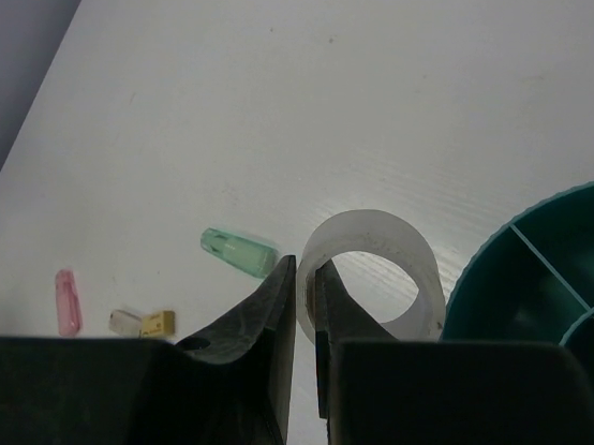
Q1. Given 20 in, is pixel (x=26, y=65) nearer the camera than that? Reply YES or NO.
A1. NO

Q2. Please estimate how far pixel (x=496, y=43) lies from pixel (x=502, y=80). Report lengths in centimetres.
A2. Straight line: 3.0 cm.

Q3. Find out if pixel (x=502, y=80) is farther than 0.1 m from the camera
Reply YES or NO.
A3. YES

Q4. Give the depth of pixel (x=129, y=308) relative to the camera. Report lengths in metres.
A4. It's roughly 0.447 m from the lens.

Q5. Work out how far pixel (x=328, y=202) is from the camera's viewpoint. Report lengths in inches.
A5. Approximately 13.1 in.

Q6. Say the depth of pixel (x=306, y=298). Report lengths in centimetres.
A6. Its depth is about 14.2 cm.

